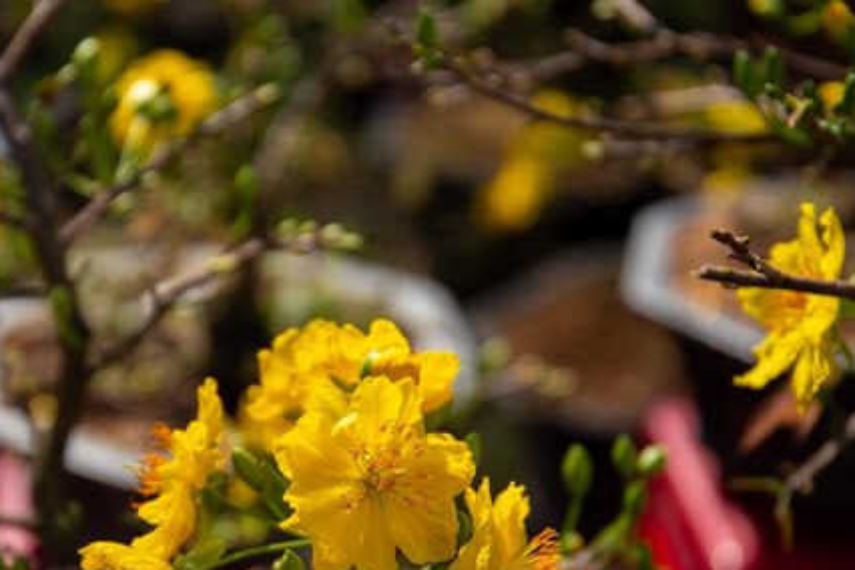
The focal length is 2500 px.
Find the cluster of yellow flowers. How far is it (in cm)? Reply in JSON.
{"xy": [350, 530], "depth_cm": 53.9}
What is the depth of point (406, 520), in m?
0.538
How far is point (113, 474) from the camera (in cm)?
94.7
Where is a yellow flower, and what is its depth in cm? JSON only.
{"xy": [338, 370], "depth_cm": 59.1}
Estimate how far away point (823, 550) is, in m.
0.946
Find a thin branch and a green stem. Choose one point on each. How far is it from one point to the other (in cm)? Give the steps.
Thin branch: at (599, 123), depth ≈ 68.3 cm
Green stem: at (261, 550), depth ≈ 56.1 cm
Difference across the image ≈ 14.1 cm
Depth difference = 68.3 - 56.1 = 12.2 cm
Straight-line distance = sqrt(difference across the image^2 + depth difference^2) = sqrt(14.1^2 + 12.2^2) = 18.6 cm
